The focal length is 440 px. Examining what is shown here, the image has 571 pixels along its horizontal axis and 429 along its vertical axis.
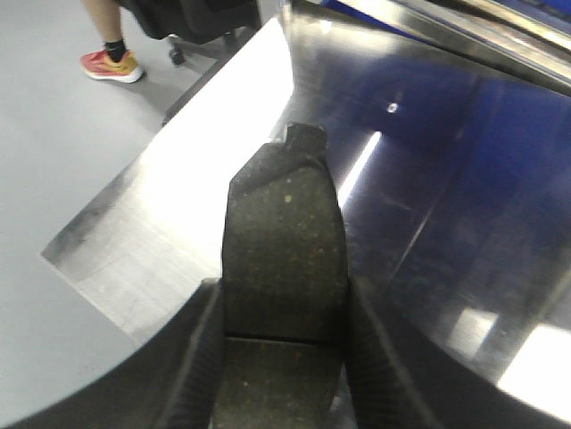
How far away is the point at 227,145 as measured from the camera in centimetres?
58.5

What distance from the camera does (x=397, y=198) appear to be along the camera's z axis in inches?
20.08

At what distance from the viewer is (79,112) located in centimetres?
175.3

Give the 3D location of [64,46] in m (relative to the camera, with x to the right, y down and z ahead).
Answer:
(-0.968, -0.667, 1.957)

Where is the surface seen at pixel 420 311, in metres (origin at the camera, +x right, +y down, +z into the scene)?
(0.135, 0.112, 0.443)

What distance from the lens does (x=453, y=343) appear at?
425mm

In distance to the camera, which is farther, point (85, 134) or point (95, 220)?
point (85, 134)

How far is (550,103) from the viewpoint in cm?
55.2

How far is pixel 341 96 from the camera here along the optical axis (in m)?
0.599

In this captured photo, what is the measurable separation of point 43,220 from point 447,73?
138.4cm

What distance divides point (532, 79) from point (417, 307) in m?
0.344

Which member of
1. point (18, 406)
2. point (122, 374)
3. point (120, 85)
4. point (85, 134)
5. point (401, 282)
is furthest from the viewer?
point (120, 85)

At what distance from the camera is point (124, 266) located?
510 mm

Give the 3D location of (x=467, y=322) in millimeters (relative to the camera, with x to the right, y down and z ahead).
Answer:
(178, 120, 433)

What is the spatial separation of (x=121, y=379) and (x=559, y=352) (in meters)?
0.454

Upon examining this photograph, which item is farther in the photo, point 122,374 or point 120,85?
point 120,85

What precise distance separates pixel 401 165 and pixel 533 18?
26.6 centimetres

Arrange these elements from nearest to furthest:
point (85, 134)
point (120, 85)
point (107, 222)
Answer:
point (107, 222) → point (85, 134) → point (120, 85)

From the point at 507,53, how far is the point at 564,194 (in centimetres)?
20.8

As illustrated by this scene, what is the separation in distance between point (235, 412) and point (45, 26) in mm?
2364

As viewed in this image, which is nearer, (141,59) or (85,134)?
(85,134)

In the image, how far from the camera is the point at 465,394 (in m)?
0.068

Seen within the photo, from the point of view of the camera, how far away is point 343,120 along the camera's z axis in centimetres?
57.8
